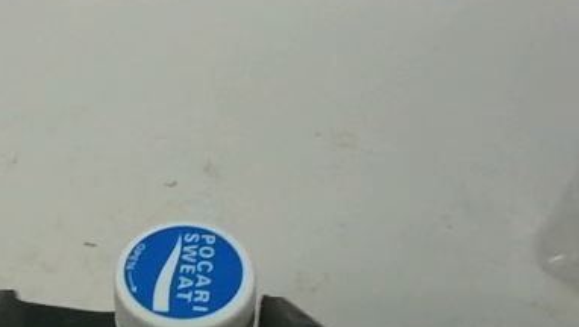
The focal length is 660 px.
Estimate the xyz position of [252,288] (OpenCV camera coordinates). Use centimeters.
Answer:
(-0.8, 2.5, 13.3)

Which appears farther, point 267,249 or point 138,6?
point 138,6

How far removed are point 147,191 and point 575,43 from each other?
41.1cm

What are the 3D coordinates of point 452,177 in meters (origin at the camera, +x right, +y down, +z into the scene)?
(0.134, 0.014, 0.601)

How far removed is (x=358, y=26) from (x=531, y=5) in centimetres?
15.9

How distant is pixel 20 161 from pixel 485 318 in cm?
43.3

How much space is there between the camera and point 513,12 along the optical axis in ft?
2.262

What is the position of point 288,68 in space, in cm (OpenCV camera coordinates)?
(-0.4, -9.1, 66.0)

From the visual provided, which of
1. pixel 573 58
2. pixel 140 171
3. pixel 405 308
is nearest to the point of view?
pixel 405 308

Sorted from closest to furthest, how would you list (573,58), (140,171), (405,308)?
(405,308) < (140,171) < (573,58)

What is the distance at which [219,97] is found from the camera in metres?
0.644

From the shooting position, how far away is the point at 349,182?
599mm

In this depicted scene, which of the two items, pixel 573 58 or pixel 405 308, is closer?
pixel 405 308

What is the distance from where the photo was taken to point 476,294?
0.549 m

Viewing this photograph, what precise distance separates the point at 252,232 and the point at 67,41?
0.298 m

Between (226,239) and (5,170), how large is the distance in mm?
533

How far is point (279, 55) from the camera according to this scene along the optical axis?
66.8 cm

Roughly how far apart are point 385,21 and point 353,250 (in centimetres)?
24.4

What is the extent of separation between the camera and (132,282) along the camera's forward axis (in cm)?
12.9

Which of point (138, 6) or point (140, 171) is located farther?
point (138, 6)

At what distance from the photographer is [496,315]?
541 mm

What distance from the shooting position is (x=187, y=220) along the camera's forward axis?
58.0 cm

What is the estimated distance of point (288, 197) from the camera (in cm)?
59.0
